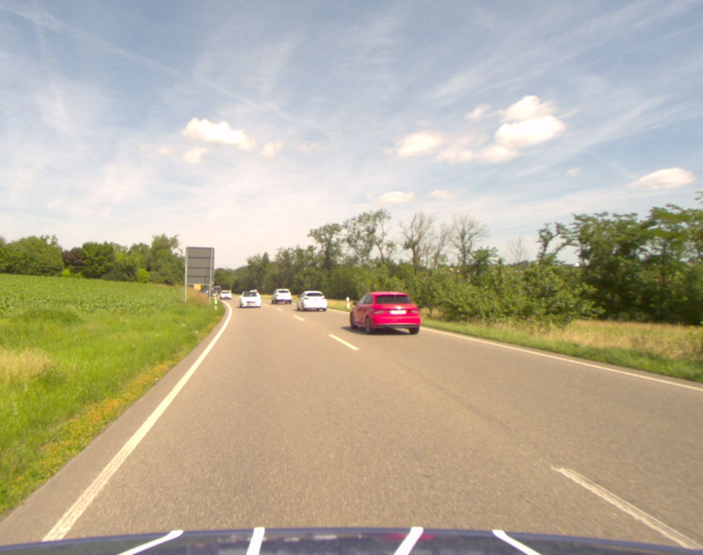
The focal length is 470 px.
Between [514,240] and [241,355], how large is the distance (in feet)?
259

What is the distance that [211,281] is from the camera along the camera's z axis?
39.4 meters

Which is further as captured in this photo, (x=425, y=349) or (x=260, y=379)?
(x=425, y=349)

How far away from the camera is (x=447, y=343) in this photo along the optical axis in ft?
47.5

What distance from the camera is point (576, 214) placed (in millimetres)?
75347

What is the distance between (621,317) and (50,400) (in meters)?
73.4

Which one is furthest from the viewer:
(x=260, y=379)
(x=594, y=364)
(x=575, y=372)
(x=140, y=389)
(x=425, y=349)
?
(x=425, y=349)

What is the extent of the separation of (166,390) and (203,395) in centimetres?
78

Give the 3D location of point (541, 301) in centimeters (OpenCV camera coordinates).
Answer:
(984, 137, 2790)

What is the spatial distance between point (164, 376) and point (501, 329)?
14148 millimetres

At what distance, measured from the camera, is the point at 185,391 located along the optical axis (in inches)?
292

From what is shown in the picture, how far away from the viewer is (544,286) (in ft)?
101

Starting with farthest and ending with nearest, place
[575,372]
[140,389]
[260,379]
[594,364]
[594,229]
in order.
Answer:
[594,229] → [594,364] → [575,372] → [260,379] → [140,389]

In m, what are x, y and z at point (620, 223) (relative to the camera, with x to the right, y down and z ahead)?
(36.39, -7.38, 74.92)

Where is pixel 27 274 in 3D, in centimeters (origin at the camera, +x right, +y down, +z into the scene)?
(-5381, -64, 6864)

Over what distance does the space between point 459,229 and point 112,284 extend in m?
58.3

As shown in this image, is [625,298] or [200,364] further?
[625,298]

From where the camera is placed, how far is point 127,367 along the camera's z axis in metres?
9.07

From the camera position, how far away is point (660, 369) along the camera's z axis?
9.84 m

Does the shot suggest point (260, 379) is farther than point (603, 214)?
No

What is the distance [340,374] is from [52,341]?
896 cm

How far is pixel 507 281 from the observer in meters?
29.6

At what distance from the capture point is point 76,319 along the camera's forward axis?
1707 centimetres
